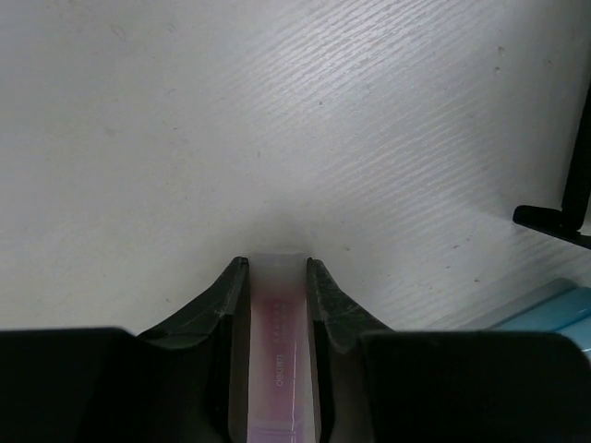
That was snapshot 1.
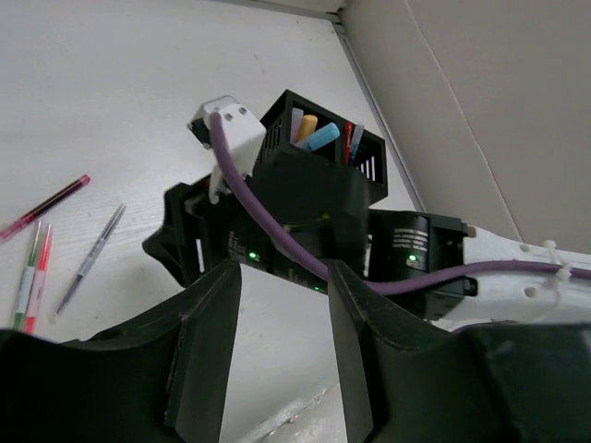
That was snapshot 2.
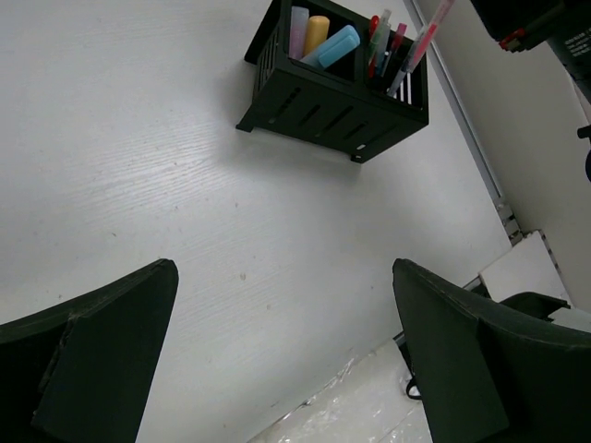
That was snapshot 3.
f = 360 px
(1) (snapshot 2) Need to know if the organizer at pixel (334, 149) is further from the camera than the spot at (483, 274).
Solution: yes
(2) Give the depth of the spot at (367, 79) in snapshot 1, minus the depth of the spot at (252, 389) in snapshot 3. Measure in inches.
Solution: -10.0 in
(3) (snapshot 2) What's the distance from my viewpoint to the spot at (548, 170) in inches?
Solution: around 25.7 in
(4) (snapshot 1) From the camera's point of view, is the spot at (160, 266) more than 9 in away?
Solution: no
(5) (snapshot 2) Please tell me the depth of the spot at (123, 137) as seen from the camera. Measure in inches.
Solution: around 19.0 in
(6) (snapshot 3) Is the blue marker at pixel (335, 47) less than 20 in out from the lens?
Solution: yes
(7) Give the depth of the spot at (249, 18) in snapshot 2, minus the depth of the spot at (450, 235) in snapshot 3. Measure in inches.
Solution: 4.9 in
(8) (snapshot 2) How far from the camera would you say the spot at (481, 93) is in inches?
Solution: around 27.8 in
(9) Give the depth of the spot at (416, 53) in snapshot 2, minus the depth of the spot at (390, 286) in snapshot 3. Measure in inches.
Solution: 11.2 in
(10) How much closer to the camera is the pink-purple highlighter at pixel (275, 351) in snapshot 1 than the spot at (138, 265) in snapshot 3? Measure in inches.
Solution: 8.7 in
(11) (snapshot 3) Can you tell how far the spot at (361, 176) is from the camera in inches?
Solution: around 20.2 in
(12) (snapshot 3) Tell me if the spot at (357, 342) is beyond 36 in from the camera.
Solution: no
